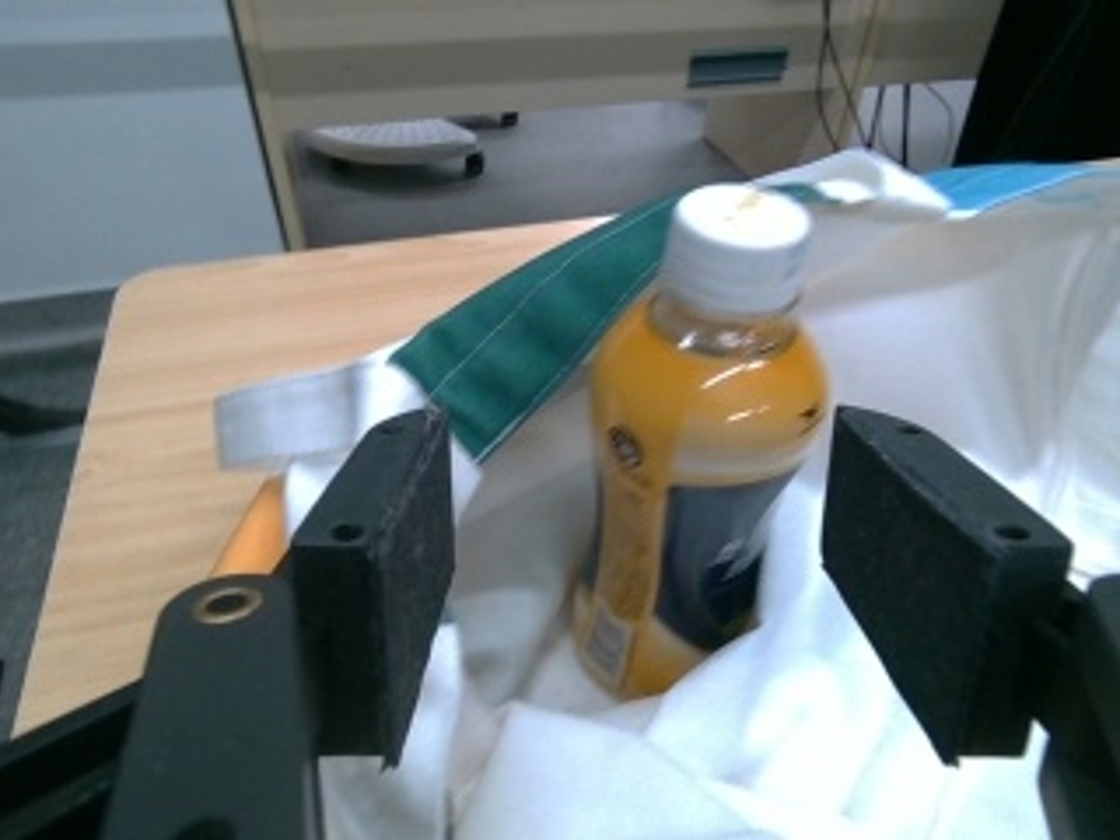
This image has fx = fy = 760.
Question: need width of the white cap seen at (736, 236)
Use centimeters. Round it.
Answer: Approximately 3 centimeters.

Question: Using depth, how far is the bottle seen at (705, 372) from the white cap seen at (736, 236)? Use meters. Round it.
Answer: I get 0.03 meters.

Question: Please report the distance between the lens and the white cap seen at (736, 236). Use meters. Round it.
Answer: 0.16 meters or so.

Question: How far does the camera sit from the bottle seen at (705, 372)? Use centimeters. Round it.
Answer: The camera is 17 centimeters from the bottle seen at (705, 372).

